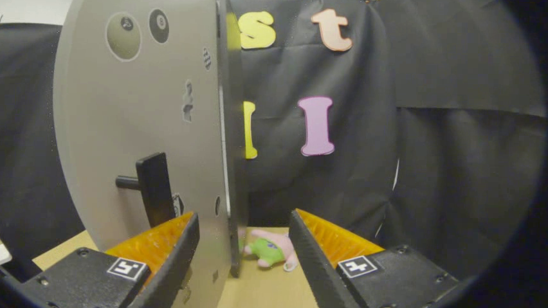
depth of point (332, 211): 113.0 cm
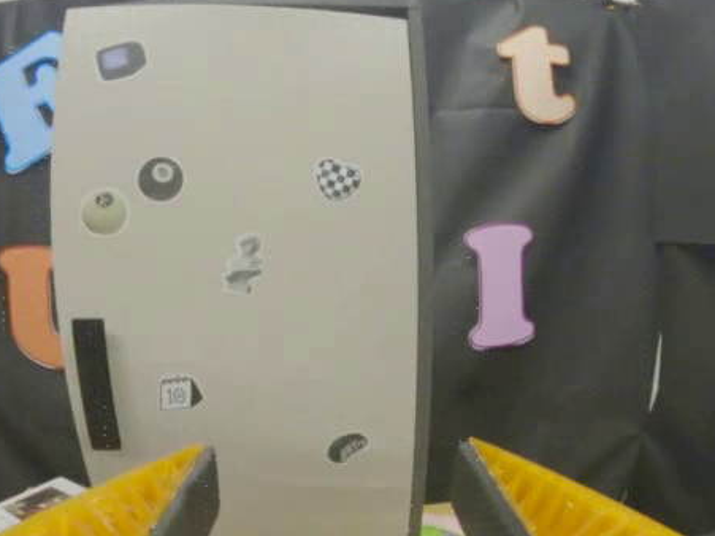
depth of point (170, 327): 49.0 cm
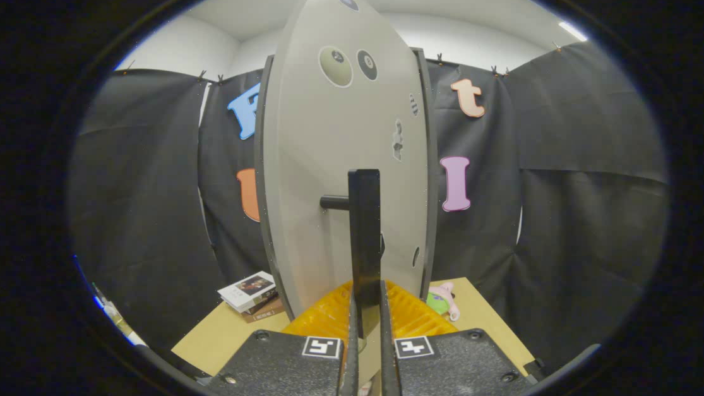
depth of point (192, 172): 90.4 cm
